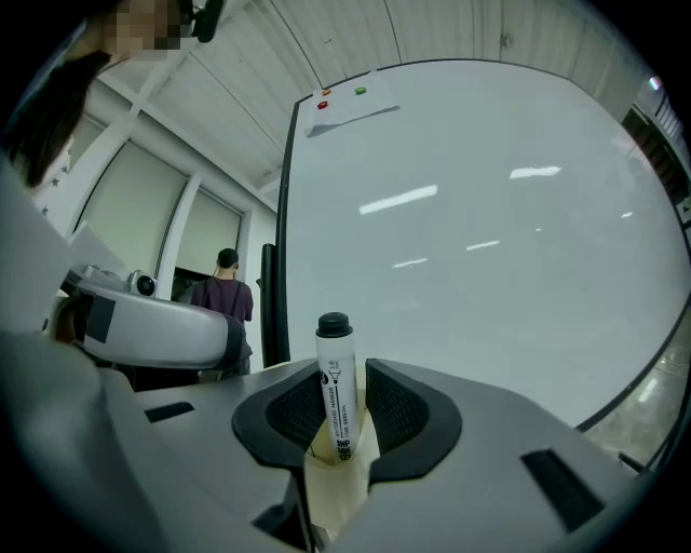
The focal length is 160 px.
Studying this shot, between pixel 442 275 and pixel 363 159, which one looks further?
pixel 363 159

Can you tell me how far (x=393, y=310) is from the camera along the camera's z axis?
0.498ft

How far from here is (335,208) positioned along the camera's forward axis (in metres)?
0.204

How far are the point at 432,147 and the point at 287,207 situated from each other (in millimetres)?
229

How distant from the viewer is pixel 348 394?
0.079 metres

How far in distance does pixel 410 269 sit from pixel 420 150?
0.168 metres

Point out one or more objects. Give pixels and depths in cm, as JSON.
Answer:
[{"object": "white marker", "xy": [334, 366], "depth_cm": 7.8}, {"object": "whiteboard", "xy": [487, 216], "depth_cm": 13.3}]

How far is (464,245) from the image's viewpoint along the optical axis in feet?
0.454

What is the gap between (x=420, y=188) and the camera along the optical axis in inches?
6.56

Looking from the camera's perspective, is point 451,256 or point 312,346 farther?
point 312,346

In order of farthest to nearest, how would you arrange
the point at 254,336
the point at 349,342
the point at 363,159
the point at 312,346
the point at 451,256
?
the point at 254,336 → the point at 363,159 → the point at 312,346 → the point at 451,256 → the point at 349,342

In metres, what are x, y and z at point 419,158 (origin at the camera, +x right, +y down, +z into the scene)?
(0.095, -0.153, 0.175)

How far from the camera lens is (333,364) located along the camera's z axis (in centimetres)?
7.8

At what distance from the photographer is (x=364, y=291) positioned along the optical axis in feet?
0.548

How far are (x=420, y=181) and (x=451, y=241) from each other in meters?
0.083

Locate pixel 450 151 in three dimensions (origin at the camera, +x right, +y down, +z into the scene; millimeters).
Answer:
(136, -162, 161)

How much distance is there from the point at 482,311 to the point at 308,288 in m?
0.184

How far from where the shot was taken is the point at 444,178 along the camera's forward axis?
0.158 metres
